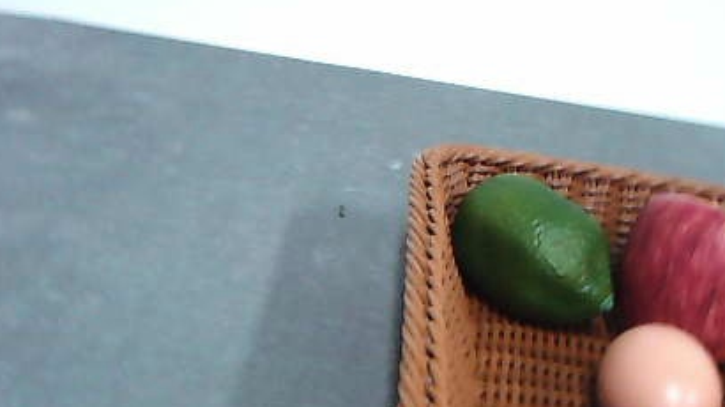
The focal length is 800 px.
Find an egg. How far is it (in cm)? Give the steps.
Location: (660, 381)
Opposite edges: (603, 356), (720, 405)
Apparent size = √((720 − 603)² + (405 − 356)²) = 127 px
Real size ≈ 4.5 cm
Distance from the camera = focal length × real size / apparent size = 800 × 4.5 / 127 = 28.3 cm
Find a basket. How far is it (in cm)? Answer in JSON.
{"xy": [492, 381], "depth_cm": 33.8}
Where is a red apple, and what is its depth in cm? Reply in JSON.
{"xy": [708, 266], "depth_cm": 33.0}
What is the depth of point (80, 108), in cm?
53.0
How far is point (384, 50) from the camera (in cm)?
69.1
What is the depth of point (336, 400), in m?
0.326
